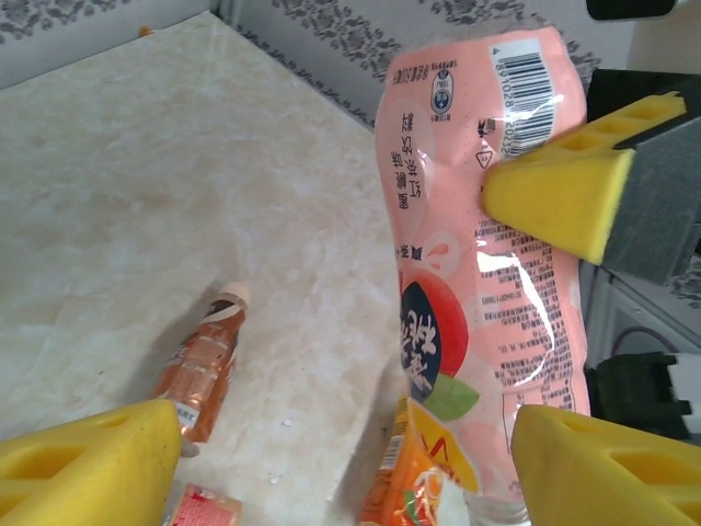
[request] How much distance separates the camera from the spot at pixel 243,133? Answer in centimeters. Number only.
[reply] 59
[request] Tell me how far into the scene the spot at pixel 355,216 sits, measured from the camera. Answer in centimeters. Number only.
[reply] 58
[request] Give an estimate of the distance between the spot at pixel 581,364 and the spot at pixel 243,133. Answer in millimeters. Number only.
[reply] 531
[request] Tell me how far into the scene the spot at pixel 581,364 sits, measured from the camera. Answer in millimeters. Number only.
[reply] 156
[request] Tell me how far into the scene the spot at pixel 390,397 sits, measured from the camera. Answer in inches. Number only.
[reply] 18
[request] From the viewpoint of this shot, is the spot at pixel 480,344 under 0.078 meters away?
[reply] no
